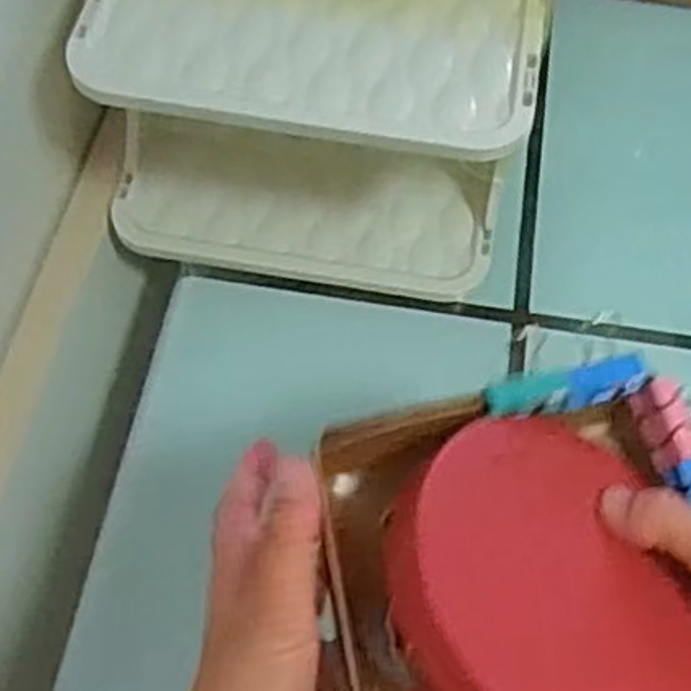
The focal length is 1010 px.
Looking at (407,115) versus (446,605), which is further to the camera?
(407,115)

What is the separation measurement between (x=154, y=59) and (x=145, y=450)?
0.21 meters

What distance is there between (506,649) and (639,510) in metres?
0.07

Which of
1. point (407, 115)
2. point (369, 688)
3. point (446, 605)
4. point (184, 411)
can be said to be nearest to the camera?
point (446, 605)

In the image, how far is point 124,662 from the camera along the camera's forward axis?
0.55 m

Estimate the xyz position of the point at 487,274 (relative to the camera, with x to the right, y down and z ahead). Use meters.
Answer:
(0.088, -0.044, 0.617)

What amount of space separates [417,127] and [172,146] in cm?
21.0

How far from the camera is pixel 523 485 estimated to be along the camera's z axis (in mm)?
359

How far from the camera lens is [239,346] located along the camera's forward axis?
0.61m

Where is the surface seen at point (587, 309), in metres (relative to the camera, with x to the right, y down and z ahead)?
(0.152, -0.023, 0.624)

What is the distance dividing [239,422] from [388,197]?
174 mm

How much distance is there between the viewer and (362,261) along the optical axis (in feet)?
2.04

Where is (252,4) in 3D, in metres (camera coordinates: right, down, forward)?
(-0.050, -0.182, 0.528)

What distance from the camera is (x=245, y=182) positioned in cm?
65.2

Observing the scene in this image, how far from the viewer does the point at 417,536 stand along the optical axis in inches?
13.06

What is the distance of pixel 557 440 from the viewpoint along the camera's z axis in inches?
14.69

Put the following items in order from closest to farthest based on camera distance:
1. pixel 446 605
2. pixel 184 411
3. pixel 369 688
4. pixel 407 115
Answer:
pixel 446 605, pixel 369 688, pixel 407 115, pixel 184 411

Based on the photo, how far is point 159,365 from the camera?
58.8cm

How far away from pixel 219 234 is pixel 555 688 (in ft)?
1.24

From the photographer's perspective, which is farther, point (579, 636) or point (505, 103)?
point (505, 103)

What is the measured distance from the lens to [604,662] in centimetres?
33.8

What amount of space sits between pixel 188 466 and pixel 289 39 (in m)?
0.24
